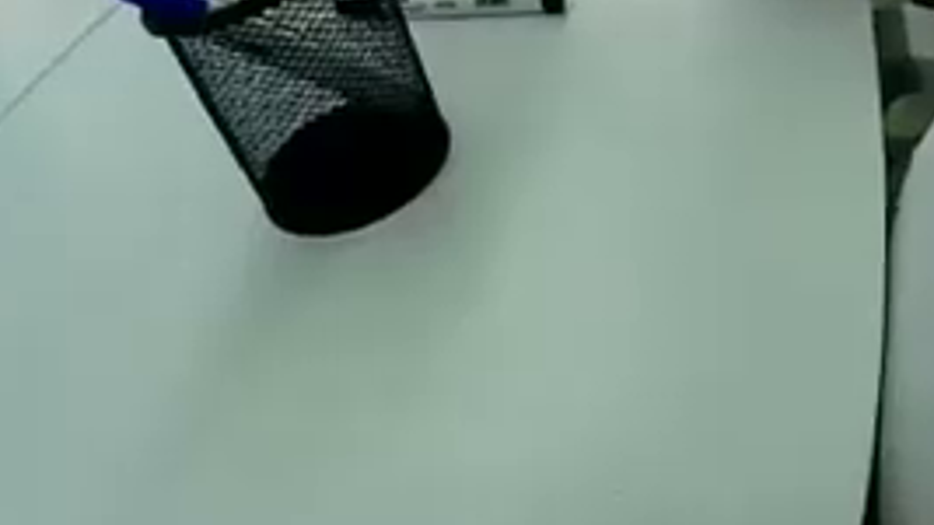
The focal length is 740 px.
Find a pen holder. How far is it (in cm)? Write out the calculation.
Pixel: (306, 68)
Edge pixels: (209, 105), (412, 38)
Size in the image = sqrt((412 - 209)^2 + (105 - 38)^2) = 214 px
Physical size: about 7.3 cm
Depth = focal length * physical size / size in the image = 740 * 7.3 / 214 = 25.2 cm
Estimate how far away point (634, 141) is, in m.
0.259
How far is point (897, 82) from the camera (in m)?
0.352
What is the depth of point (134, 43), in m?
0.497
